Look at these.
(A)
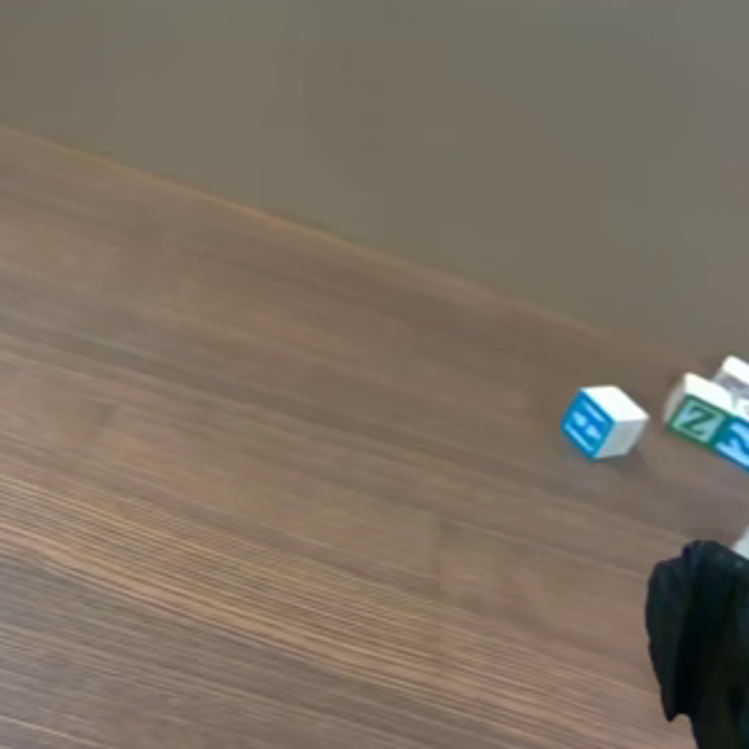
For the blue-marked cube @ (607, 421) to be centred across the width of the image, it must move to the left.
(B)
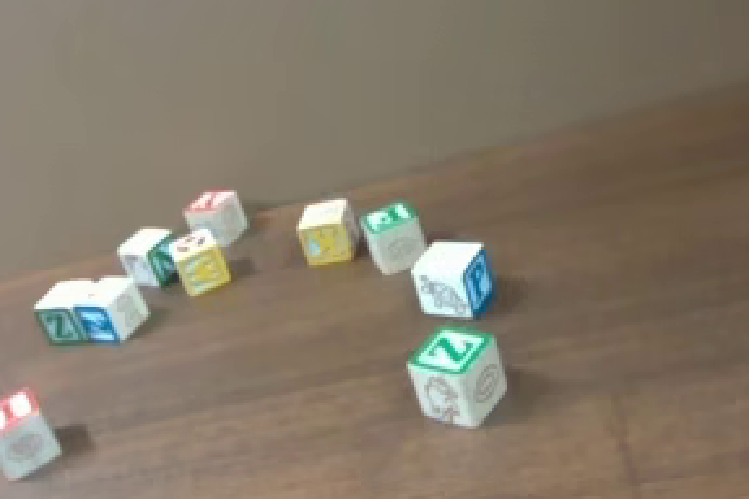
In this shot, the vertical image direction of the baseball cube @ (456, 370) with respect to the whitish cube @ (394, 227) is down.
